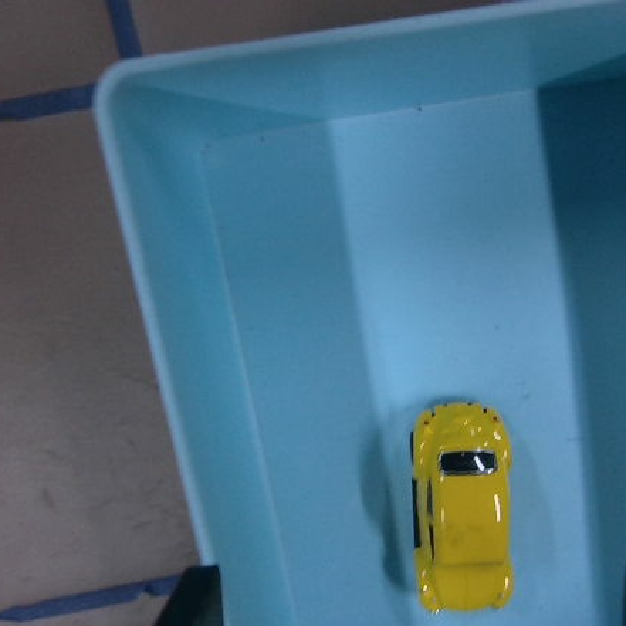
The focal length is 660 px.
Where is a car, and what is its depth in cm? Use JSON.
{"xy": [460, 439], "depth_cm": 29.8}
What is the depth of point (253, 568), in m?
0.279
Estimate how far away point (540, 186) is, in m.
0.310
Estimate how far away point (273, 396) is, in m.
0.320
